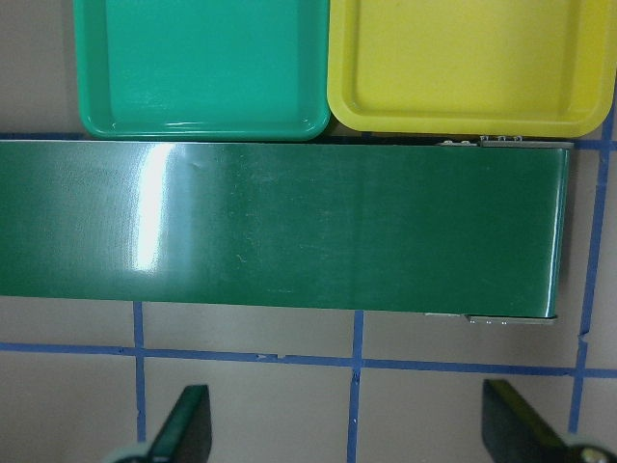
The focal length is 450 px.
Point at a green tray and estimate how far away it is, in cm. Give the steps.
Pixel: (194, 69)
Opposite edges: (77, 69), (326, 69)
Span in the image = 326 - 77 = 249 px
Real span ≈ 24.8 cm
Distance = focal length · real span / span in the image = 450 · 24.8 / 249 = 44.8 cm
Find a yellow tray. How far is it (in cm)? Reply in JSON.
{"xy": [420, 67], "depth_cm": 44.5}
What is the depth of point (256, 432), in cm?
51.7
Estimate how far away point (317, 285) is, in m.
0.414
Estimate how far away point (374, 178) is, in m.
0.398
